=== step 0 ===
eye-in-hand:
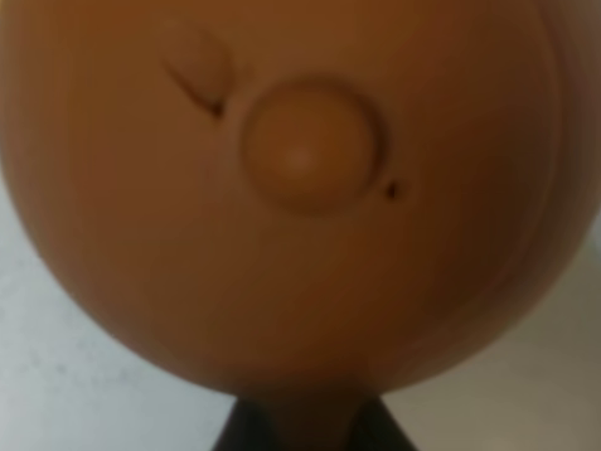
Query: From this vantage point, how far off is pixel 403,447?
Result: 9.7 cm or so.
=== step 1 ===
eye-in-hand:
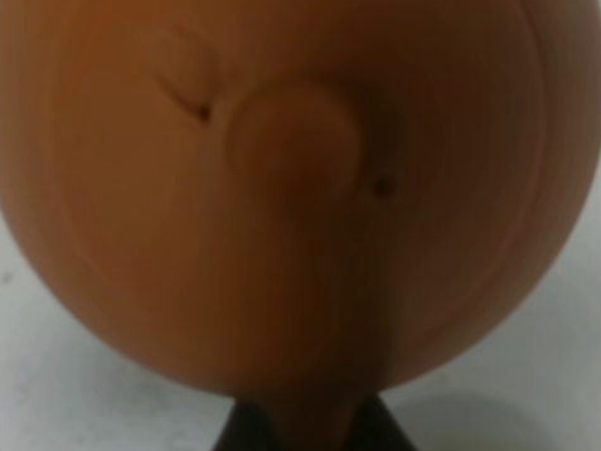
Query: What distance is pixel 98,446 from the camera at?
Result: 19.0 cm.
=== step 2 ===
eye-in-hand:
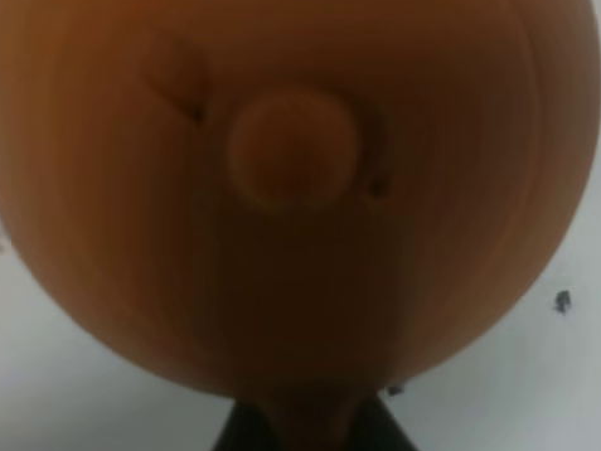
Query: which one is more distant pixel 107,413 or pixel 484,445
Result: That's pixel 484,445.
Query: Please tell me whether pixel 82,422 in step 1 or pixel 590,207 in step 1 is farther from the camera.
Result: I think pixel 590,207 in step 1.
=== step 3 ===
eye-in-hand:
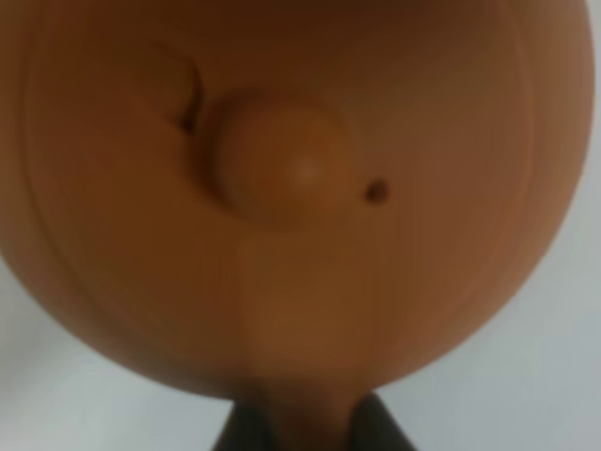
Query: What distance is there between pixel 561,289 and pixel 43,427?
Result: Estimated: 22.9 cm.
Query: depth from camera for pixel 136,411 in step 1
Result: I'd estimate 19.4 cm.
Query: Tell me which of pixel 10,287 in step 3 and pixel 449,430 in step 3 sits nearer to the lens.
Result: Closer: pixel 10,287 in step 3
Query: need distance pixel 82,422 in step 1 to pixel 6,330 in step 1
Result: I get 3.0 cm.
